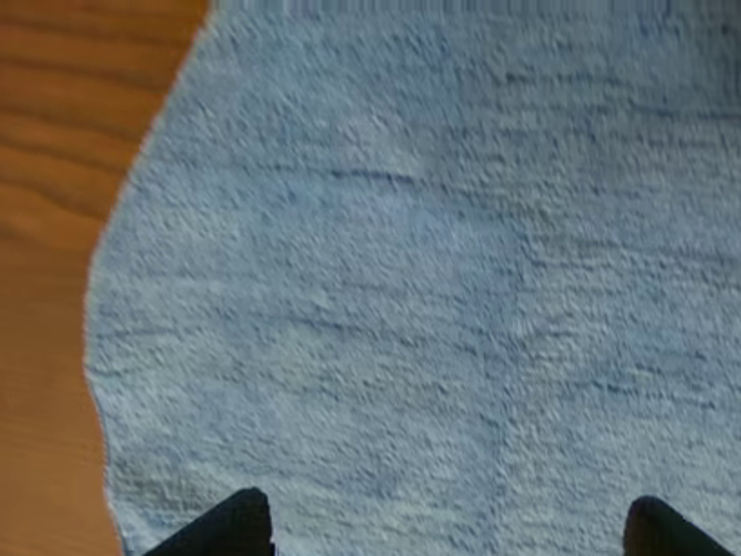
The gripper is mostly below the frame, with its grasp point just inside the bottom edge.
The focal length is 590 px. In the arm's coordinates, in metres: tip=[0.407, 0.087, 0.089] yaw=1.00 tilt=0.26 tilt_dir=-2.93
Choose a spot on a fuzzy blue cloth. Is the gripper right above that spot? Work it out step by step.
Fuzzy blue cloth: at (546, 263)
Spot straight below the gripper: (503, 359)
Gap right in the picture ≈ 0.011 m
Gap up in the picture ≈ 0.032 m
Picture right, in the arm's axes = (cos(yaw), sin(yaw)) = (cos(1.00), sin(1.00)) = (0.540, 0.841)
Picture up, in the arm's axes = (-sin(yaw), cos(yaw)) = (-0.841, 0.540)
Move = gap right · picture right + gap up · picture up = 0.011 · (0.540, 0.841) + 0.032 · (-0.841, 0.540) = (-0.021, 0.027) m
Goal = tip + move = (0.407, 0.087) + (-0.021, 0.027) = (0.386, 0.114) m
Distance to move = √((-0.021)² + 0.027²) = 0.034 m
Lined up (within 0.02 m)? 0.034 ≥ 0.02, so no
